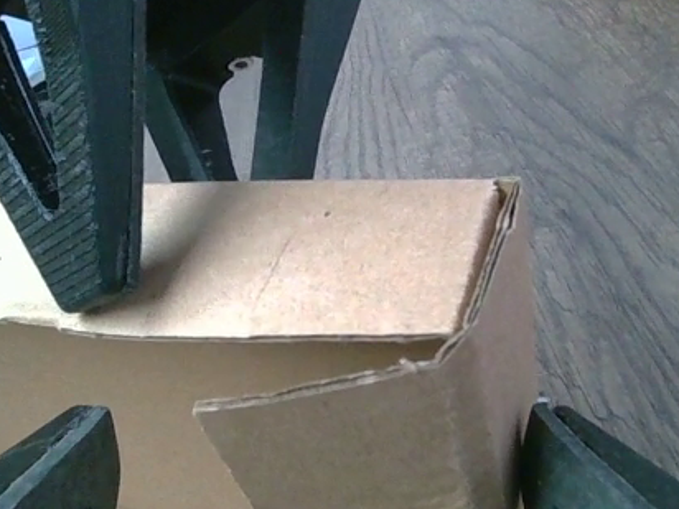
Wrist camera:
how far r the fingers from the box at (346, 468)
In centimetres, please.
roughly 1.1 centimetres

